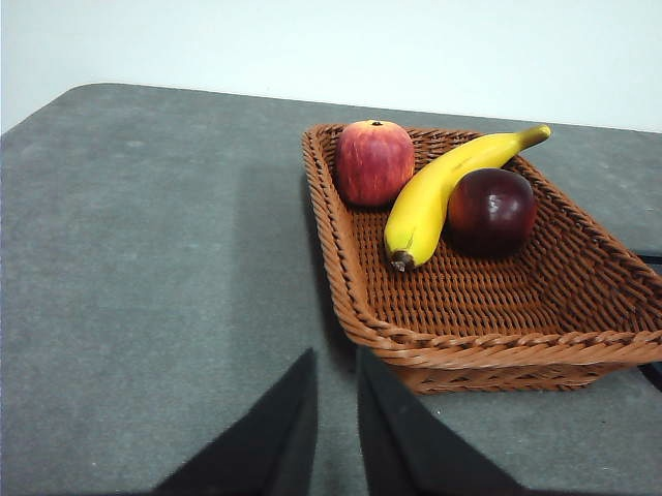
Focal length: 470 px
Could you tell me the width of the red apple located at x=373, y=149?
The real-world width of the red apple located at x=373, y=149 is close to 66 mm.
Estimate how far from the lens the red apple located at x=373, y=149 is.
The estimated depth of the red apple located at x=373, y=149 from the camera is 379 mm.
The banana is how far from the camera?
The banana has a depth from the camera of 330 mm.
